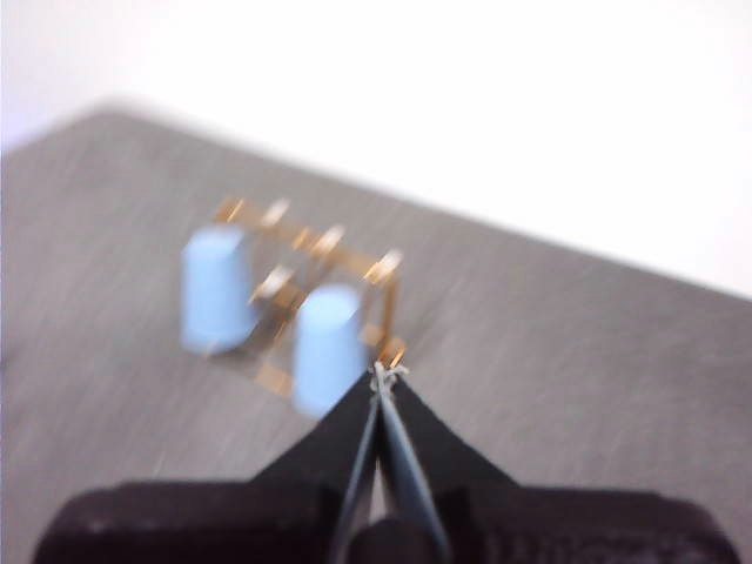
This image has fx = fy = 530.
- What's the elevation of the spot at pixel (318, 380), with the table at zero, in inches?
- Its height is 3.0 inches.
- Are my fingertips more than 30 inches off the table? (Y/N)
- N.
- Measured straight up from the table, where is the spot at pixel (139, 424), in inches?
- It's 0.0 inches up.
